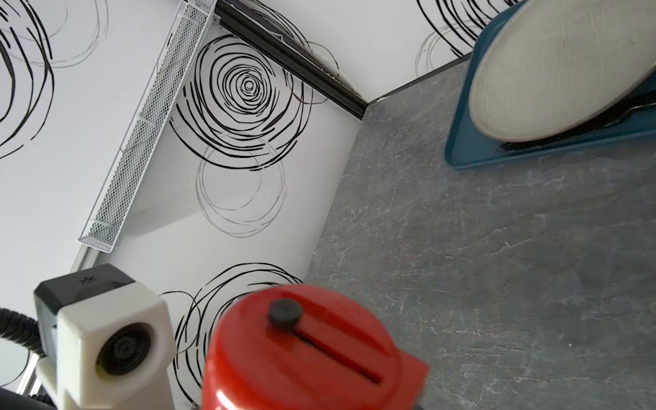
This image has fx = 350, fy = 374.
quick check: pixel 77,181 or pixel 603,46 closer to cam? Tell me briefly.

The closer one is pixel 603,46.

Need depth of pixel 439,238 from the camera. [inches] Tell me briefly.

Close to 17.5 inches.

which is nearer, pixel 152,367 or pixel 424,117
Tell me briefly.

That's pixel 152,367.

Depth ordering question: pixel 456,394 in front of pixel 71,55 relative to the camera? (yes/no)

Yes

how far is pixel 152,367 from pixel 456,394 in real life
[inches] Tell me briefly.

Around 12.3 inches.

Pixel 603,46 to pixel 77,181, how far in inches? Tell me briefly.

It comes to 29.3 inches.

